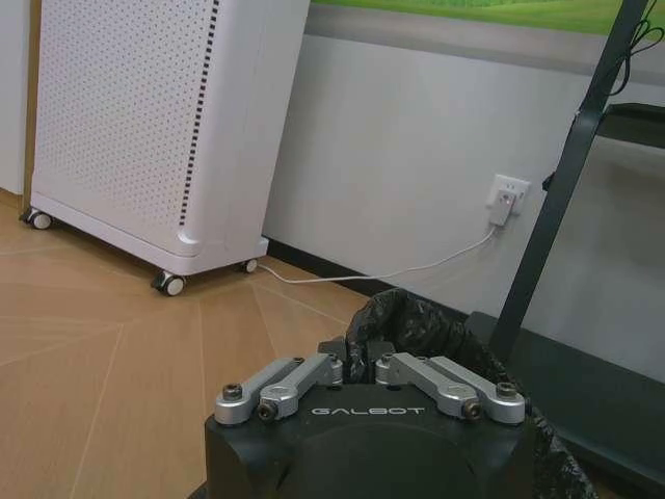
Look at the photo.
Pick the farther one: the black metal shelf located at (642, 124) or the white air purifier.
white air purifier
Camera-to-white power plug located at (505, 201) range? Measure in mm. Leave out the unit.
996
